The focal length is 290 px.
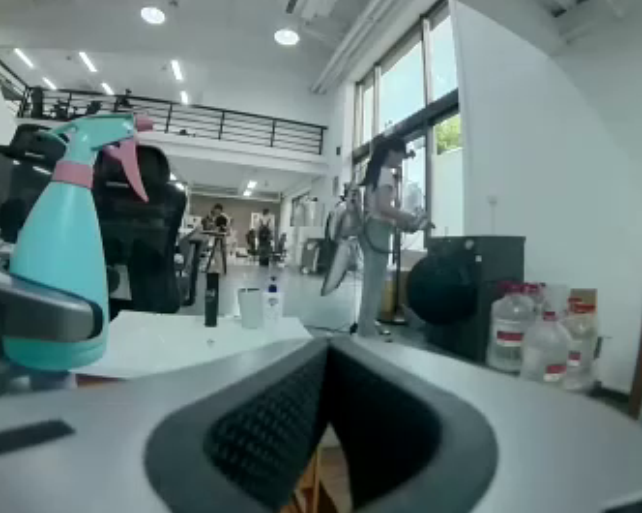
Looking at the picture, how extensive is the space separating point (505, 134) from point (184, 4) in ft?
19.619

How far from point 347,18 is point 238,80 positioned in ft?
9.056

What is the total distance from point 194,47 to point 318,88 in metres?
2.953

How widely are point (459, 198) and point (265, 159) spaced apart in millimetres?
4319

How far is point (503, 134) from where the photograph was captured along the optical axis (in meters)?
2.269

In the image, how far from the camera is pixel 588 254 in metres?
1.639

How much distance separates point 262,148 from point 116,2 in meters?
4.240

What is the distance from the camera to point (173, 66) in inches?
202.12

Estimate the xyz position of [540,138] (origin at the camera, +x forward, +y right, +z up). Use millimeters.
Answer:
(1913, 1820, 894)

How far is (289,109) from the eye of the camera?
6.178 meters

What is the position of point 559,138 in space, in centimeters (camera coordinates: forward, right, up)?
(174.8, 187.2, 83.3)

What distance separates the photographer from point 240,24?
15.314 feet

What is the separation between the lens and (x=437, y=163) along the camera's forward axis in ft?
11.985

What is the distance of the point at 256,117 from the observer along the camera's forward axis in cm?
598.5

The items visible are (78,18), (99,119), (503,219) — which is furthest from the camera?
(78,18)

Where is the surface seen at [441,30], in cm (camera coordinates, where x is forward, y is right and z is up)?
(321.8, 177.9, 320.9)

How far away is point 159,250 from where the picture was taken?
120.1 centimetres

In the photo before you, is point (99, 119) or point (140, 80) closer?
point (99, 119)

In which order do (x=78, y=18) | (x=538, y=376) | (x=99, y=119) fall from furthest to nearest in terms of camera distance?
1. (x=78, y=18)
2. (x=538, y=376)
3. (x=99, y=119)

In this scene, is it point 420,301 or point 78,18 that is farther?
point 78,18

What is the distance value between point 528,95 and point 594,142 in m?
0.764

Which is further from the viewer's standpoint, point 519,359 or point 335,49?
point 335,49

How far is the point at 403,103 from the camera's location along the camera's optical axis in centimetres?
425.1
